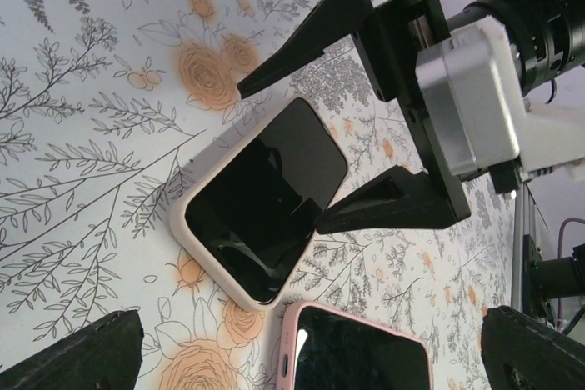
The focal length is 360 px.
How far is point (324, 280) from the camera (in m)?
0.244
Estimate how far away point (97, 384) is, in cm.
7.9
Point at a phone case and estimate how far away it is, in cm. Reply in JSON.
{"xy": [287, 341], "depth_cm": 19.5}
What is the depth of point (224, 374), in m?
0.173
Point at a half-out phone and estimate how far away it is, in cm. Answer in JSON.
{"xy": [243, 216], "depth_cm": 19.7}
